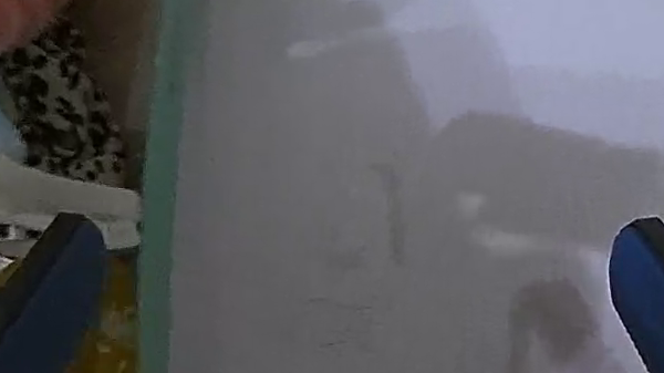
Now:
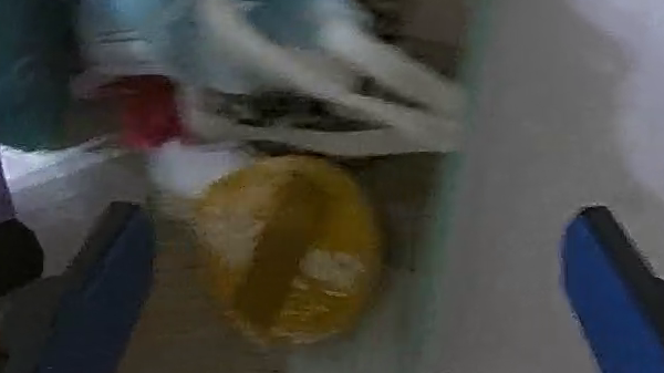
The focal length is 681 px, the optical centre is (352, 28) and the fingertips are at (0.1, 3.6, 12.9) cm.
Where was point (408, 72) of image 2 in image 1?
[63, 187]
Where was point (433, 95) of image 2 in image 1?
[89, 204]
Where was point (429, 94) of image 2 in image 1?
[85, 204]
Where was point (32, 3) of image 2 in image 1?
out of view
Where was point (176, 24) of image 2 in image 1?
out of view
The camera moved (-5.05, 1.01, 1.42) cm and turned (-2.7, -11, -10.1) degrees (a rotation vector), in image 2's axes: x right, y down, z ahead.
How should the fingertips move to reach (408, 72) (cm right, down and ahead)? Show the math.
Same point in image 1: (63, 187)
Lens distortion: too large to triangulate
Depth by eye ≈ 13.4 cm
Right of the camera = (x − centre x) × depth ÷ focal length = (408 − 352) × 13.4 ÷ 681 = 1.1 cm
Down from the camera = (y − centre y) × depth ÷ focal length = (72 − 28) × 13.4 ÷ 681 = 0.9 cm
From the fingertips = (right, down, depth) − fingertips = (1.1, 0.9, 13.4) − (0.1, 3.6, 12.9) = (1.0, -2.7, 0.5) cm
Would the fingertips close on that exact spot? no
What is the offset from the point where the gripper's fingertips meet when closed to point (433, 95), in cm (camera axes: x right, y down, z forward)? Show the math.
Same point in image 1: (89, 204)
Lens distortion: too large to triangulate
Depth by eye ≈ 13.9 cm
Right of the camera = (x − centre x) × depth ÷ focal length = (433 − 352) × 13.9 ÷ 681 = 1.7 cm
Down from the camera = (y − centre y) × depth ÷ focal length = (95 − 28) × 13.9 ÷ 681 = 1.4 cm
From the fingertips = (right, down, depth) − fingertips = (1.7, 1.4, 13.9) − (0.1, 3.6, 12.9) = (1.6, -2.2, 1.0) cm
Would the fingertips close on that exact spot? no
